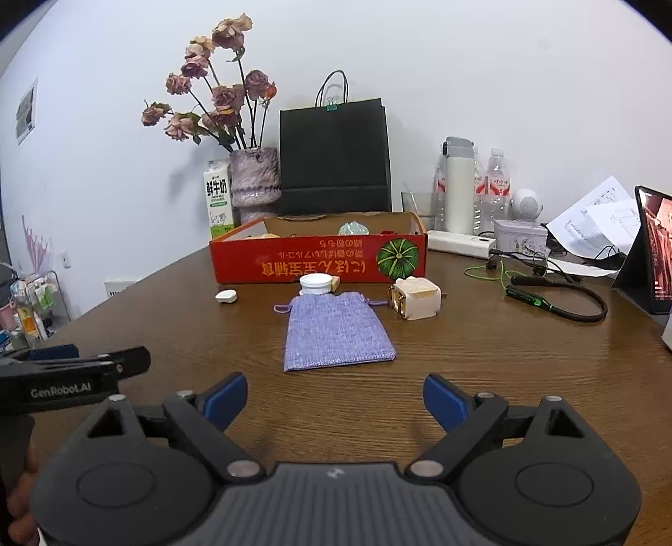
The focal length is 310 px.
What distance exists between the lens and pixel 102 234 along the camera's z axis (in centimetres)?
104.2

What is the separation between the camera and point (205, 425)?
0.232 ft

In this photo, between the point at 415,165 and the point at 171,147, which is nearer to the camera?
the point at 415,165

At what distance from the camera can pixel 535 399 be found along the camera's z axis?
0.20 meters

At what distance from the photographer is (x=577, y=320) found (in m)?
0.30

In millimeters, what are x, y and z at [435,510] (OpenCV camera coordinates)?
(17, 36, 44)

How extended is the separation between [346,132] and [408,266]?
15.41 inches

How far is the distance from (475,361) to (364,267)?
222 mm

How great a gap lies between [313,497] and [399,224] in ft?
2.02

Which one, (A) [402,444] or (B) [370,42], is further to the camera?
(B) [370,42]

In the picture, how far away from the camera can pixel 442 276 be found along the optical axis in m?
0.45

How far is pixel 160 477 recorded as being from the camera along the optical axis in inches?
1.85

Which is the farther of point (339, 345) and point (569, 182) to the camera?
point (569, 182)

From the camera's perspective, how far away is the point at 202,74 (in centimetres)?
51.0

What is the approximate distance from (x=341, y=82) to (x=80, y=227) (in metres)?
1.29

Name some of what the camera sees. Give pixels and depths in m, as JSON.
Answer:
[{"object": "brown wood-grain tabletop", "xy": [504, 357], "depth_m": 0.256}, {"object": "lilac woven pouch", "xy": [336, 332], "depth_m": 0.313}, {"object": "red box", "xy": [319, 263], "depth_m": 0.441}, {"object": "cream charger", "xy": [416, 300], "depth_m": 0.327}]

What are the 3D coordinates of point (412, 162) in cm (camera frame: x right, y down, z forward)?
(18.7, -35.0, 71.0)

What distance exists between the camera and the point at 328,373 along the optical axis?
0.847 ft
